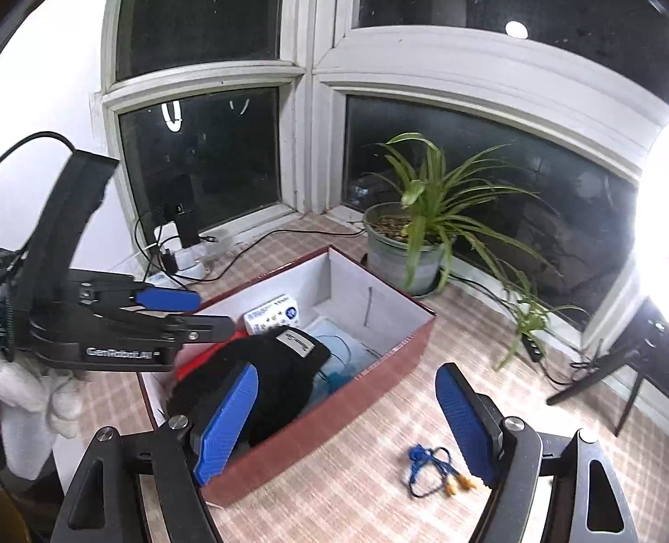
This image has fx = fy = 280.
[request] Range to the spot at (221,284), in inches?
[reply] 19.4
[request] Range to the spot at (340,472), in inches?
[reply] 9.6
[request] Range to the spot at (570,318), in inches?
[reply] 15.2
[request] Range to the spot at (252,442), in inches?
[reply] 9.3
[request] Range to the spot at (268,326), in inches?
[reply] 14.1
[request] Range to the spot at (167,432), in inches?
[reply] 2.4
[request] Depth to the spot at (418,313), please. Use inches.
[reply] 12.5
[request] Now find how far the spot at (340,472) is from the spot at (167,432). Use inches.
[reply] 10.1
